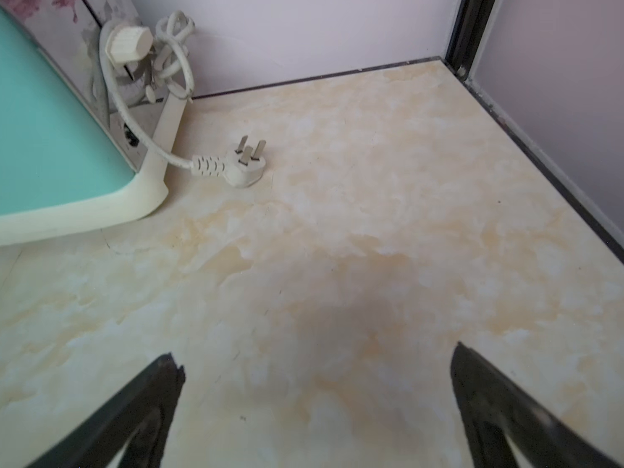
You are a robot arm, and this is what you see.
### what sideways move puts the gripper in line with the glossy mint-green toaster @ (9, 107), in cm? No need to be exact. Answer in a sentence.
In the left-right direction, the glossy mint-green toaster @ (9, 107) is displaced from the claw by 19cm to the left.

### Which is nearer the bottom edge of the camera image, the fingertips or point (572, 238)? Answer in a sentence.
The fingertips are nearer the bottom of the camera image than point (572, 238).

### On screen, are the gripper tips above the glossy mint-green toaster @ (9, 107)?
No.

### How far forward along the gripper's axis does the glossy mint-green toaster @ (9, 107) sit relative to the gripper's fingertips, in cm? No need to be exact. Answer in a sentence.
Projected onto the approach axis, the distance from the fingertips to the glossy mint-green toaster @ (9, 107) comes to 11cm.

